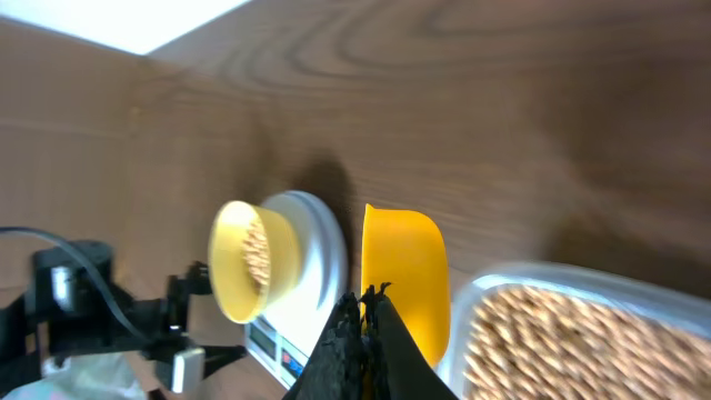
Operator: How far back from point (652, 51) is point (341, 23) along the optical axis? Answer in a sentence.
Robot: Point (341, 23) is more remote from the camera than point (652, 51) by 18.7 cm.
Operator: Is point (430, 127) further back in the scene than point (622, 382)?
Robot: Yep
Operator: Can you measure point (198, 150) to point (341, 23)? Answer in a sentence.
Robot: Point (341, 23) lies at a distance from point (198, 150) of about 38.5 cm.
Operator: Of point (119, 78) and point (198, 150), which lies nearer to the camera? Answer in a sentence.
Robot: Comparing point (119, 78) and point (198, 150), the smaller distance from the camera belongs to point (198, 150).
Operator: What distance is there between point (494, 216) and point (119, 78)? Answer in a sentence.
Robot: The straight-line distance between point (494, 216) and point (119, 78) is 102.4 cm.
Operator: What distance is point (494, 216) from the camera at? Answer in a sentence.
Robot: From where the picture was taken, point (494, 216) is about 26.2 cm away.
